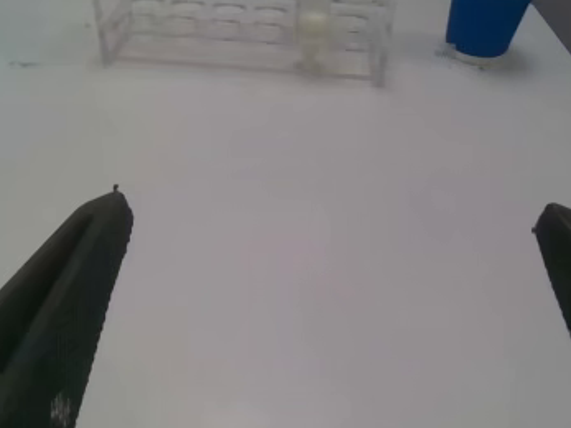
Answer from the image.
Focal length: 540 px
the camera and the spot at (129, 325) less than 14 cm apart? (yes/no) No.
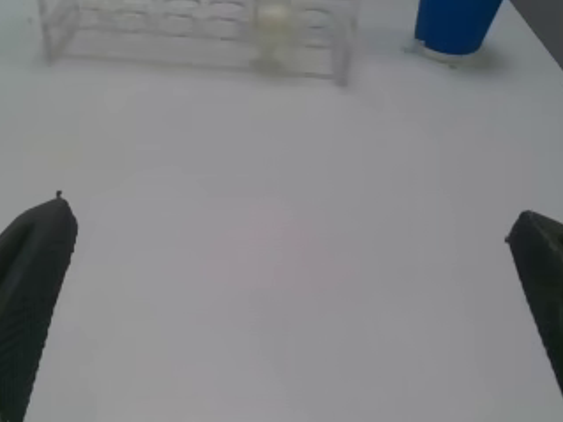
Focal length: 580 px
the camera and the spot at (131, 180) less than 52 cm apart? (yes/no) Yes.
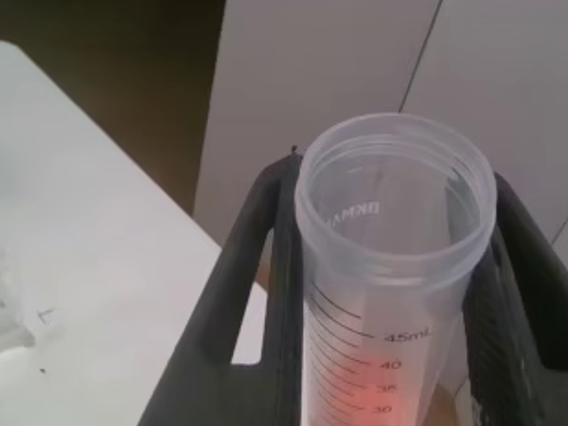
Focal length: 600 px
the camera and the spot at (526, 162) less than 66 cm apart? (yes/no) No.
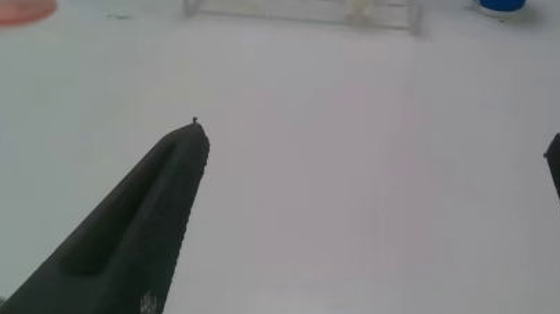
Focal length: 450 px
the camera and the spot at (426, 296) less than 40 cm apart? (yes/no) Yes.
